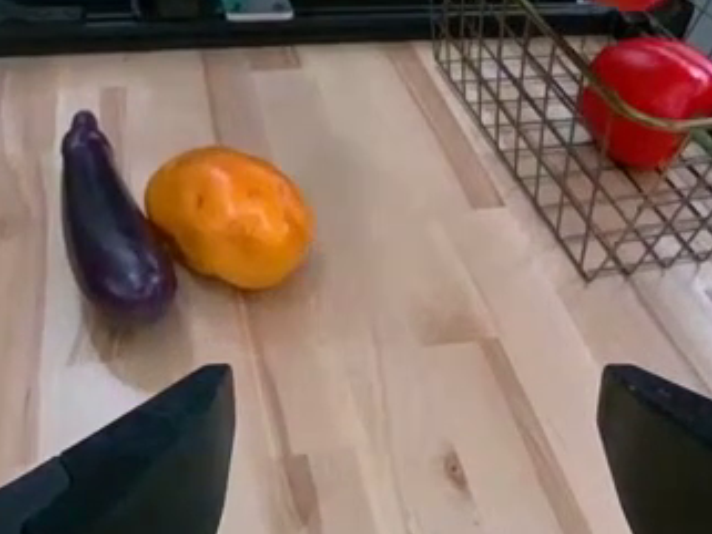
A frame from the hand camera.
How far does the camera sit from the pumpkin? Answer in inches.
13.4
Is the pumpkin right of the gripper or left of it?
left
